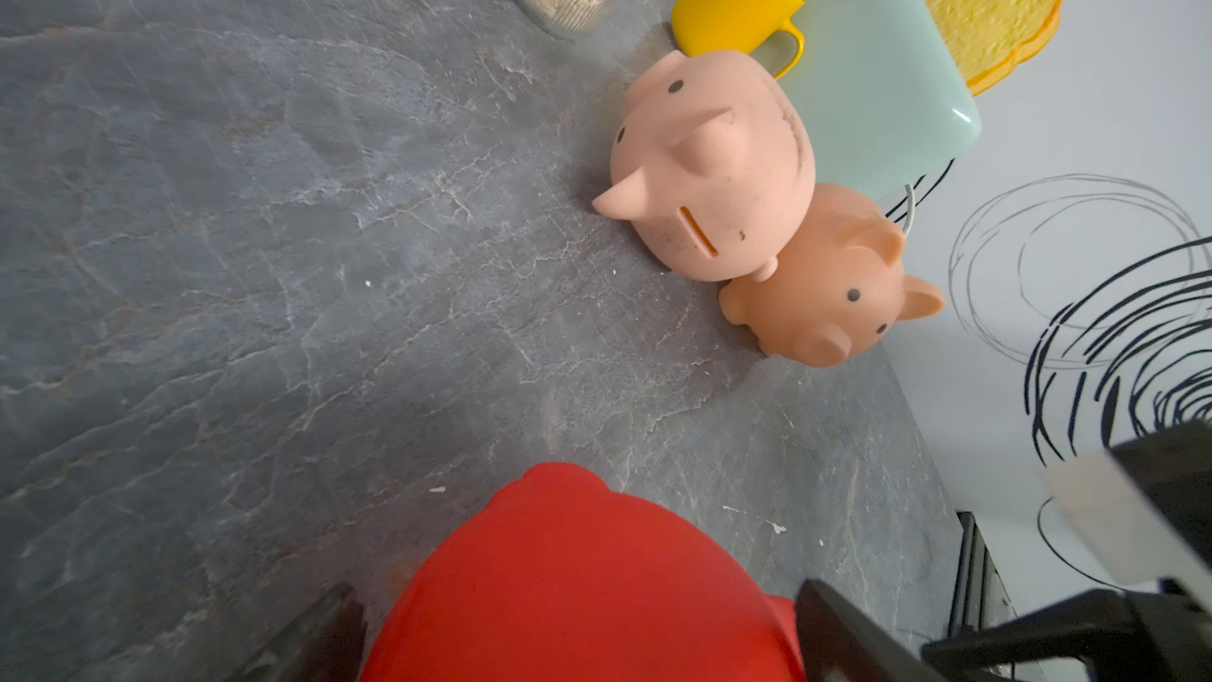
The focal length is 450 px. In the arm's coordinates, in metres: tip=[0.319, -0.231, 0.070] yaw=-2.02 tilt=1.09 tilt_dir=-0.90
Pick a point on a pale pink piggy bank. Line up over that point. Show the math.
Pale pink piggy bank: pixel (708, 162)
Where the gripper would land: (438, 585)
Error right in the picture ≈ 0.077 m
Error up in the picture ≈ 0.161 m
Picture right, in the arm's axes = (cos(yaw), sin(yaw)) = (cos(-2.02), sin(-2.02)) = (-0.434, -0.901)
Picture up, in the arm's axes = (-sin(yaw), cos(yaw)) = (0.901, -0.434)
Move = error right × picture right + error up × picture up = 0.077 × (-0.434, -0.901) + 0.161 × (0.901, -0.434) = (0.112, -0.139) m
Target = tip + move = (0.319, -0.231) + (0.112, -0.139) = (0.431, -0.370) m
Length of the move = √(0.112² + (-0.139)²) = 0.179 m
Lined up already (within 0.02 m)? 0.179 ≥ 0.02, so no
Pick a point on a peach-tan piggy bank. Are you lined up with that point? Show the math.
Peach-tan piggy bank: pixel (827, 287)
Where the gripper would land: (438, 585)
Error right in the picture ≈ 0.190 m
Error up in the picture ≈ 0.143 m
Picture right, in the arm's axes = (cos(yaw), sin(yaw)) = (cos(-2.02), sin(-2.02)) = (-0.434, -0.901)
Picture up, in the arm's axes = (-sin(yaw), cos(yaw)) = (0.901, -0.434)
Move = error right × picture right + error up × picture up = 0.190 × (-0.434, -0.901) + 0.143 × (0.901, -0.434) = (0.046, -0.233) m
Target = tip + move = (0.319, -0.231) + (0.046, -0.233) = (0.365, -0.464) m
Length of the move = √(0.046² + (-0.233)²) = 0.237 m
Lined up (within 0.02 m)? 0.237 ≥ 0.02, so no
